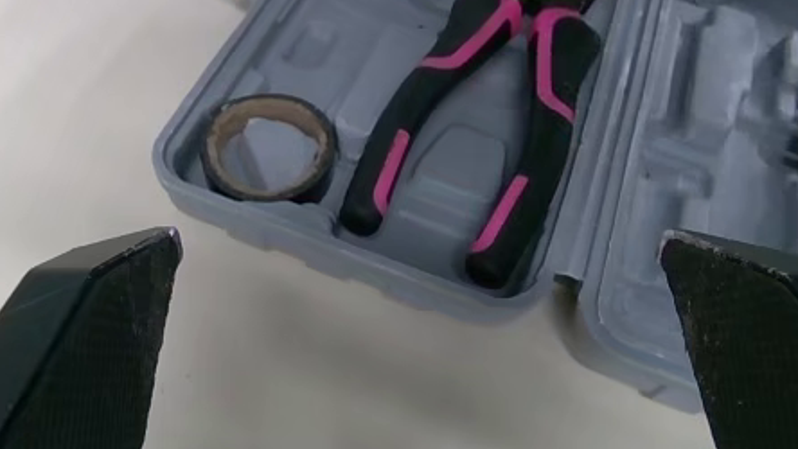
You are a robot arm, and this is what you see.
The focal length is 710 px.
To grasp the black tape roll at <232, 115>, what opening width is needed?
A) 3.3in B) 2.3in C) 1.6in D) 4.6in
C
